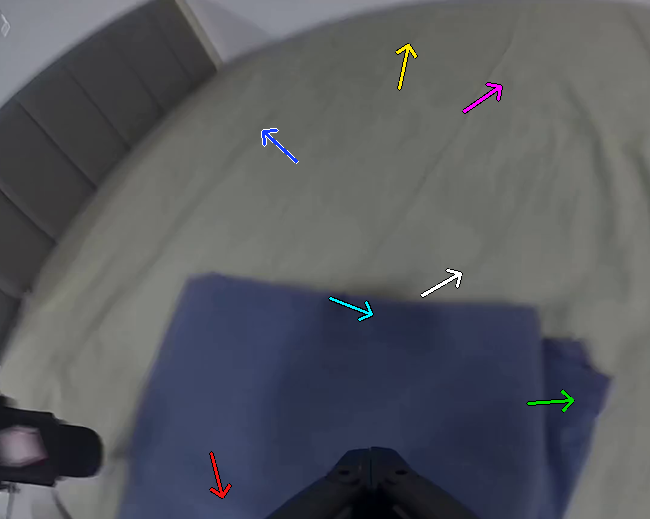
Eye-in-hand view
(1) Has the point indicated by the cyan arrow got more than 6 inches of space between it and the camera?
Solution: Yes
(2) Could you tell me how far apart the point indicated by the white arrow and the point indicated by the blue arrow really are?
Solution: Best guess: 13.4 inches.
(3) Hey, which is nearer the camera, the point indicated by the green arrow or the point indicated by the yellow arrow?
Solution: The point indicated by the green arrow sits closer.
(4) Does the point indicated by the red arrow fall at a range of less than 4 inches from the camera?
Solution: No
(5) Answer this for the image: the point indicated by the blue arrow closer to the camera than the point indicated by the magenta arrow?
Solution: No
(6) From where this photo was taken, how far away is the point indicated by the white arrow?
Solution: Roughly 7.4 inches from the viewpoint.
